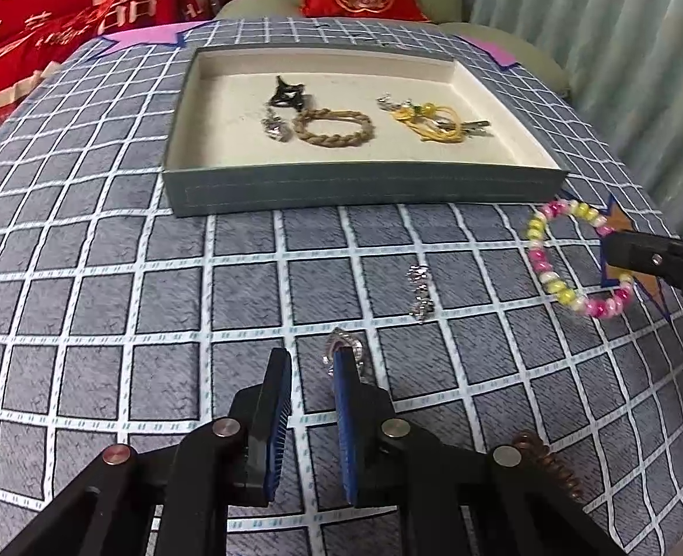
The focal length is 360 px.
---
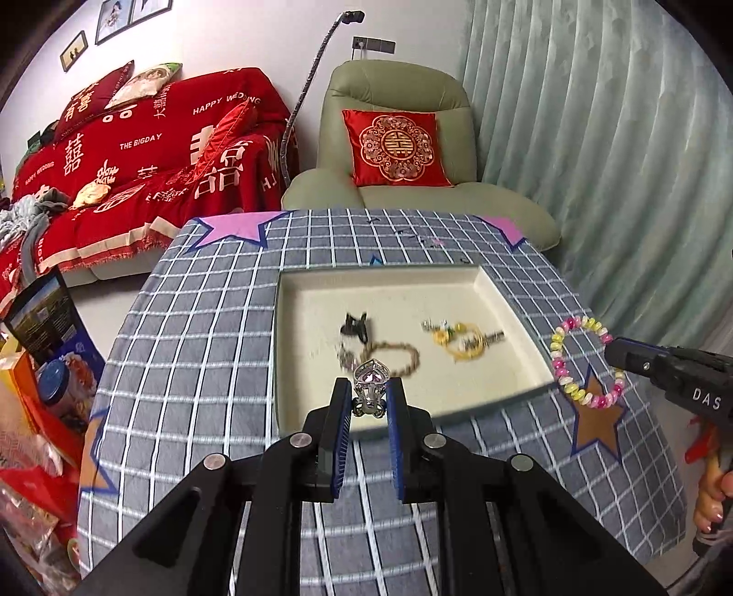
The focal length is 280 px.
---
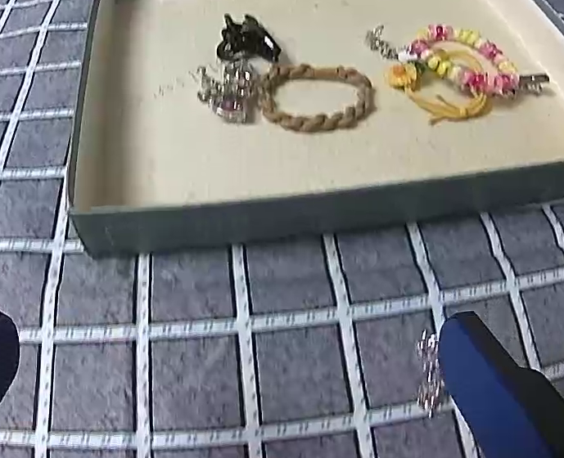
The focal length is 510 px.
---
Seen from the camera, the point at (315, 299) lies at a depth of 20.1 centimetres.
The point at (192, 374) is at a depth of 18.2 centimetres.
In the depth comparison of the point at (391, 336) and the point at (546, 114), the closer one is the point at (391, 336).
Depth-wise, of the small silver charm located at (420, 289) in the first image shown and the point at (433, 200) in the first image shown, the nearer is the small silver charm located at (420, 289) in the first image shown.
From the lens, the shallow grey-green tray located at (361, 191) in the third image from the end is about 21.2 centimetres away.
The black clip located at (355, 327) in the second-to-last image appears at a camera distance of 31.7 centimetres.
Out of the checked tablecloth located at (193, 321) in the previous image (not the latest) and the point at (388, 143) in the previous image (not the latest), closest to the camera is the checked tablecloth located at (193, 321) in the previous image (not the latest).
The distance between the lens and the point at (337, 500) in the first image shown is 12.6 centimetres.
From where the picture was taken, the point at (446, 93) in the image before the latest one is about 105.5 centimetres away.
